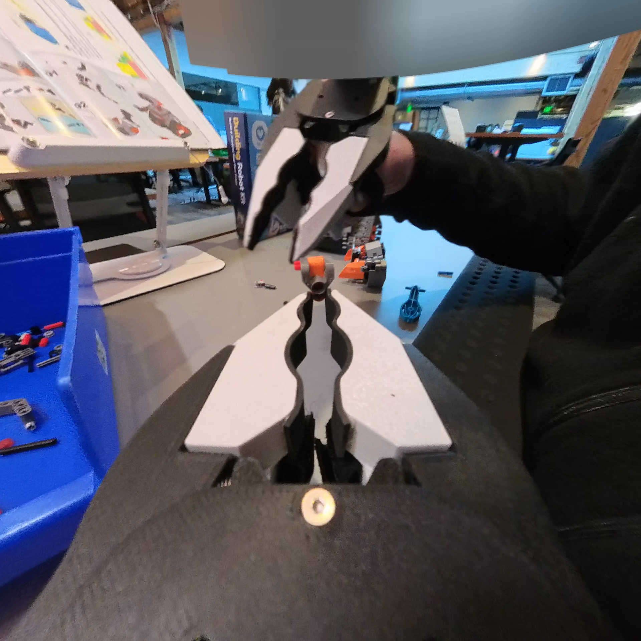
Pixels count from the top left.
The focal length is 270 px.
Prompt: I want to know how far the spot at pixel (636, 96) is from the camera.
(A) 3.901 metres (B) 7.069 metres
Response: A

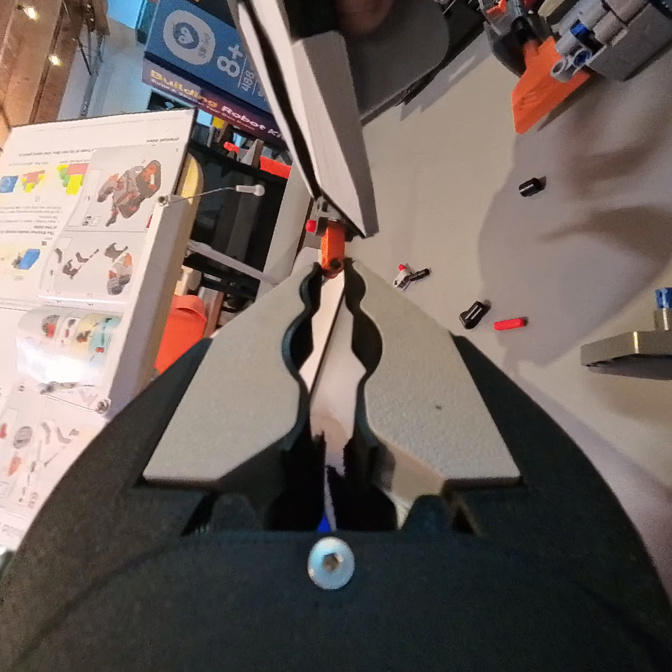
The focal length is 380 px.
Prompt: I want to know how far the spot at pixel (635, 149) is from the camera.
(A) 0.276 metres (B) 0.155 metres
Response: B

